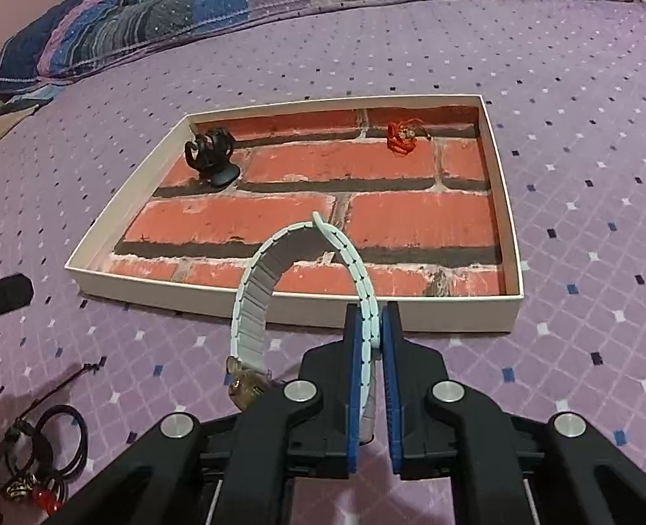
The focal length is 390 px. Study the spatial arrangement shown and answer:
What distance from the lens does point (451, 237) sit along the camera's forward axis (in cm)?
26.6

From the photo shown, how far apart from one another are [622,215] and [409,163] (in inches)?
7.40

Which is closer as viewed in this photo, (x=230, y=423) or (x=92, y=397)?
(x=230, y=423)

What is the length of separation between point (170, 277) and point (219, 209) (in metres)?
0.08

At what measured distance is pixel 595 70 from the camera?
39.7cm

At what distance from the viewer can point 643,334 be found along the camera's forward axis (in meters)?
0.17

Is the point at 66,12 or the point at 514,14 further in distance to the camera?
the point at 66,12

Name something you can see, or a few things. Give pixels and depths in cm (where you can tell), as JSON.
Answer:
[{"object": "watch", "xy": [253, 309], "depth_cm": 15.0}, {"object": "tray", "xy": [500, 203]}]

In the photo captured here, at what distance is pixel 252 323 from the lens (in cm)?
14.9

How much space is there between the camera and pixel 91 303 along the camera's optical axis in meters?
0.29

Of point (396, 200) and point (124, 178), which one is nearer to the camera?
point (396, 200)

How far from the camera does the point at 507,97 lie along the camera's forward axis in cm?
38.0

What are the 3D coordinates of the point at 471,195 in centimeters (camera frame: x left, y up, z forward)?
(-11.5, 5.1, 28.9)

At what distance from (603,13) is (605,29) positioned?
16.9cm

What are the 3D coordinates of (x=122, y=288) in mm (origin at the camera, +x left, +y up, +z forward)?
(150, -23, 267)

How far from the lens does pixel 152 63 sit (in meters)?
0.84

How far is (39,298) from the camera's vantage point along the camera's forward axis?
0.31 meters

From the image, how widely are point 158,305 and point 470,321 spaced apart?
0.21 m
